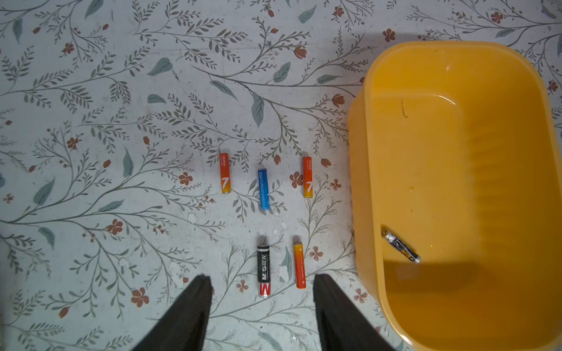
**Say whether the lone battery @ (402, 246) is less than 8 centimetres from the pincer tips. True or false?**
False.

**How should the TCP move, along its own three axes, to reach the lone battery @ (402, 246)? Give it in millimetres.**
It's 142 millimetres to the right, 71 millimetres down and 91 millimetres forward in the gripper's frame.

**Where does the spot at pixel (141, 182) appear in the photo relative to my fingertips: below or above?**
The spot at pixel (141, 182) appears above the fingertips in the photo.

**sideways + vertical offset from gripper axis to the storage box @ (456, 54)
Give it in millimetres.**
To line the gripper up with the storage box @ (456, 54) in its own frame, it should move 174 millimetres to the right and 98 millimetres up.

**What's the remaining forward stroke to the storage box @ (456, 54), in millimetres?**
146 millimetres from the fingertips.

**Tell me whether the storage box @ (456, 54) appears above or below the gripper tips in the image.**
The storage box @ (456, 54) appears above the gripper tips in the image.

